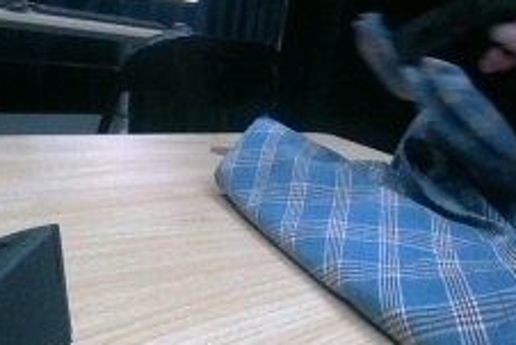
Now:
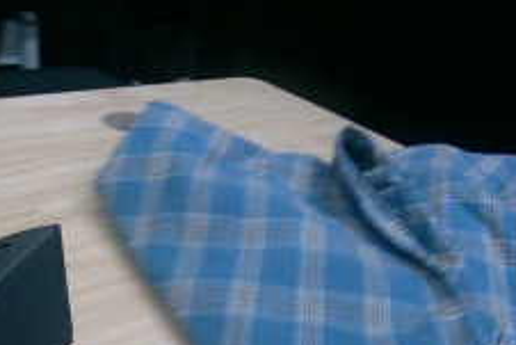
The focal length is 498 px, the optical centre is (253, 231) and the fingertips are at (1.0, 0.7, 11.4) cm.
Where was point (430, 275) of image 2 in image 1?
[482, 229]
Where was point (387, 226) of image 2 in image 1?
[447, 204]
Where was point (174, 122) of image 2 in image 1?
[276, 129]
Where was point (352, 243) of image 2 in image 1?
[419, 206]
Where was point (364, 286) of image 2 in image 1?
[429, 227]
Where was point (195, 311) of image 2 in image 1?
[298, 238]
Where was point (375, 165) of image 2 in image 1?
[433, 166]
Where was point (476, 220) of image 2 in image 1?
[515, 200]
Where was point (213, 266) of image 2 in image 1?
[312, 212]
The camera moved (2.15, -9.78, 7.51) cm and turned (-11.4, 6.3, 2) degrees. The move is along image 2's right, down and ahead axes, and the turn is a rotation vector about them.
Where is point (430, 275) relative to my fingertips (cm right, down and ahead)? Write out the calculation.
Same point in image 1: (482, 229)
Lens distortion: small
Corrected for the turn = (482, 229) rotated by (11.4, -6.3, -2) degrees = (421, 124)
Parallax in y = 124 - 275 = -151 px
Pixels from centre = 124 - 231 = -107 px
Depth = (focal length * move down - pixels from centre * move ahead) / parallax = (498 * (-9.78) - (-107) * 7.51) / (-151) = (-4870.44 - (-803.57)) / (-151) = -4066.87 / (-151) = 26.9 cm
Right of the camera = (x - centre x) * depth / focal length = (430 - 253) * 26.9 / 498 = 9.6 cm
Down from the camera = (y - centre y) * depth / focal length = (275 - 231) * 26.9 / 498 = 2.4 cm
From the fingertips = (right, down, depth) - fingertips = (9.6, 2.4, 26.9) - (1.0, 0.7, 11.4) = (8.6, 1.7, 15.5) cm
Between the fingers? no
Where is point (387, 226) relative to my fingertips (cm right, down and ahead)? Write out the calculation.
Same point in image 1: (447, 204)
Lens distortion: small
Corrected for the turn = (447, 204) rotated by (11.4, -6.3, -2) degrees = (388, 99)
Parallax in y = 99 - 226 = -127 px
Pixels from centre = 99 - 231 = -132 px
Depth = (focal length * move down - pixels from centre * move ahead) / parallax = (498 * (-9.78) - (-132) * 7.51) / (-127) = (-4870.44 - (-991.32)) / (-127) = -3879.12 / (-127) = 30.5 cm
Right of the camera = (x - centre x) * depth / focal length = (387 - 253) * 30.5 / 498 = 8.2 cm
Down from the camera = (y - centre y) * depth / focal length = (226 - 231) * 30.5 / 498 = -0.3 cm
From the fingertips = (right, down, depth) - fingertips = (8.2, -0.3, 30.5) - (1.0, 0.7, 11.4) = (7.2, -1.0, 19.1) cm
Between the fingers? no
